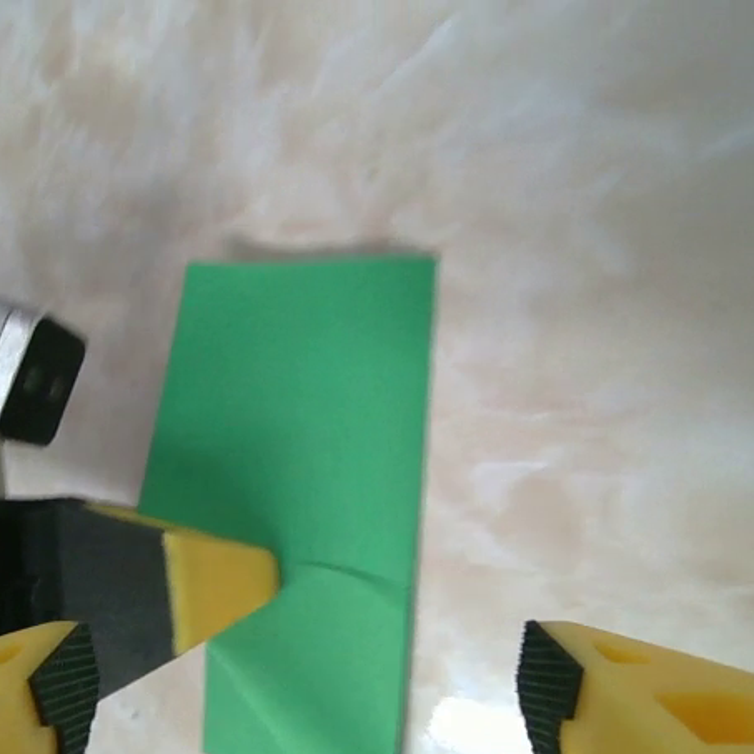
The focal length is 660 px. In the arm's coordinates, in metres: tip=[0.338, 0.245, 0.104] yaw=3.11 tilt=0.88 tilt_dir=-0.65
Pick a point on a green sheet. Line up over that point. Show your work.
Green sheet: pixel (288, 448)
Where the gripper would land: (578, 553)
Gap right in the image ≈ -0.096 m
Gap up in the image ≈ 0.023 m
Image right, in the arm's axes = (cos(yaw), sin(yaw)) = (cos(3.11), sin(3.11)) = (-1.000, 0.032)
Image up, in the arm's axes = (-sin(yaw), cos(yaw)) = (-0.032, -1.000)
Move = gap right × image right + gap up × image up = -0.096 × (-1.000, 0.032) + 0.023 × (-0.032, -1.000) = (0.095, -0.026) m
Target = tip + move = (0.338, 0.245) + (0.095, -0.026) = (0.433, 0.219) m
Length of the move = √(0.095² + (-0.026)²) = 0.098 m
Lined up to begin with (within 0.02 m)? 0.098 ≥ 0.02, so no
